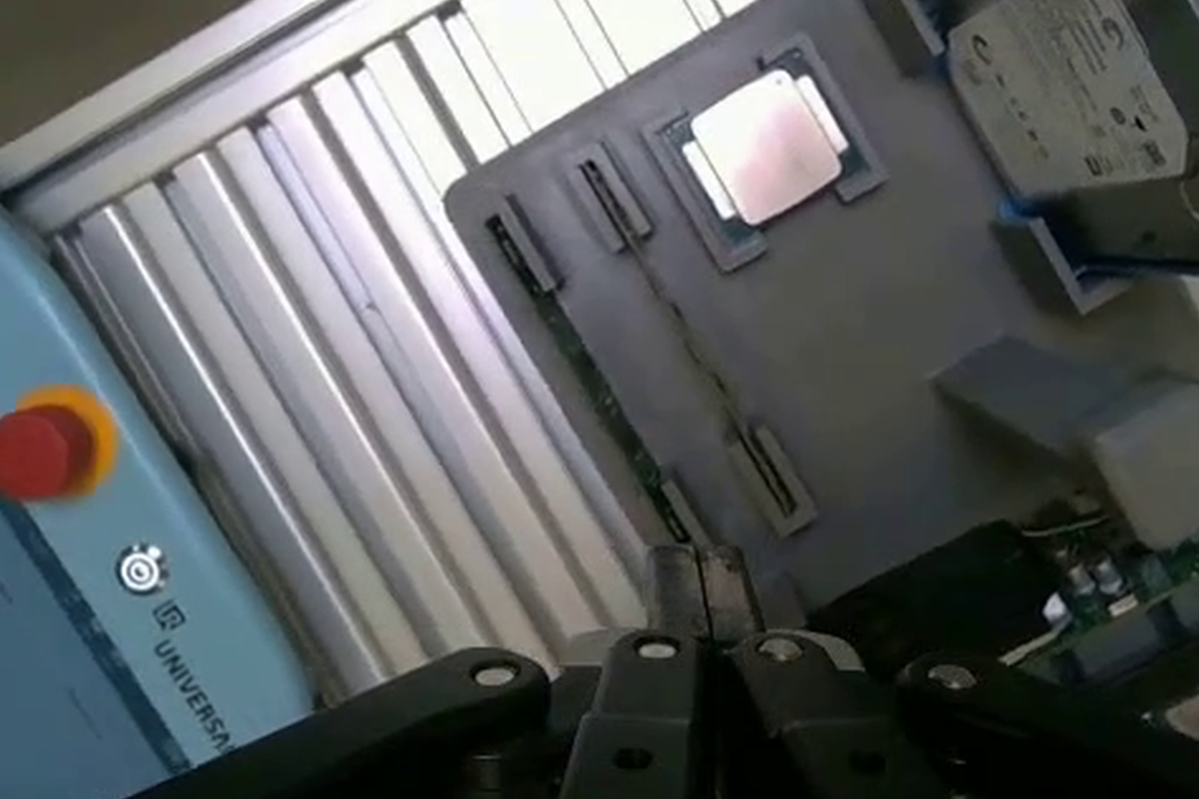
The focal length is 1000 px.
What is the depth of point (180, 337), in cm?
36.4
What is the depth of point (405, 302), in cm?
36.2
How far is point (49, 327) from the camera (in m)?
0.321
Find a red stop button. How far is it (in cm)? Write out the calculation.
Location: (41, 453)
Opposite edges: (39, 405), (39, 499)
Span in the image = 499 - 405 = 94 px
True span ~ 2.9 cm
Depth = focal length * true span / span in the image = 1000 * 2.9 / 94 = 30.9 cm
